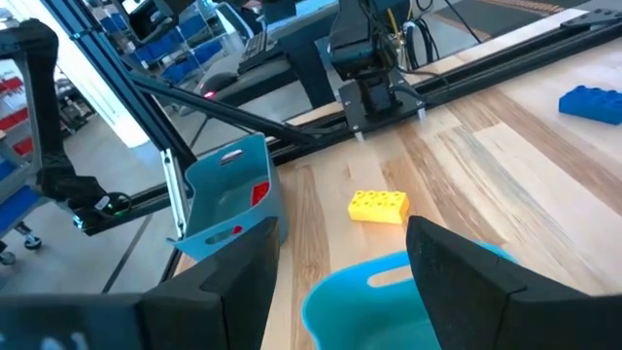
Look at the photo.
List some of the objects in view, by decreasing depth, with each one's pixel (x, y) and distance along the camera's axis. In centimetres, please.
1. blue storage bin: [205, 52], 574.4 cm
2. blue storage bin: [176, 74], 570.8 cm
3. black keyboard: [259, 49], 100.4 cm
4. black computer mouse: [218, 82], 91.3 cm
5. blue storage bin: [236, 187], 54.4 cm
6. red toy brick: [259, 191], 47.4 cm
7. blue toy brick: [593, 103], 35.6 cm
8. yellow toy brick: [389, 207], 35.0 cm
9. turquoise plastic bin: [343, 311], 24.3 cm

